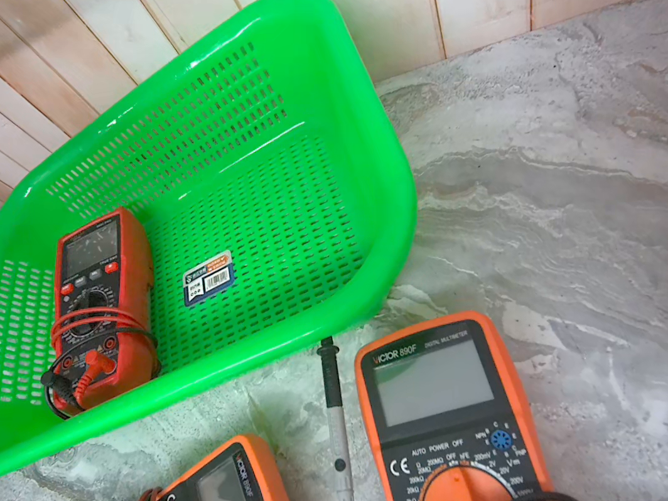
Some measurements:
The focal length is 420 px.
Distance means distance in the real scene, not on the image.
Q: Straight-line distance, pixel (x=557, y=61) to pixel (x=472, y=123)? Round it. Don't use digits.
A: Seven centimetres.
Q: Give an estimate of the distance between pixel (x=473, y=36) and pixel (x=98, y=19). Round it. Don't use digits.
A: Thirty-three centimetres.
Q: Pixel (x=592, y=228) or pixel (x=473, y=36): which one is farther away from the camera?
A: Pixel (x=473, y=36).
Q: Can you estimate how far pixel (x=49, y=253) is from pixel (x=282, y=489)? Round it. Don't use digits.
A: Thirty-three centimetres.
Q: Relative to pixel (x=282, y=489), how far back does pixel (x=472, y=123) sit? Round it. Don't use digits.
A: Ten centimetres.
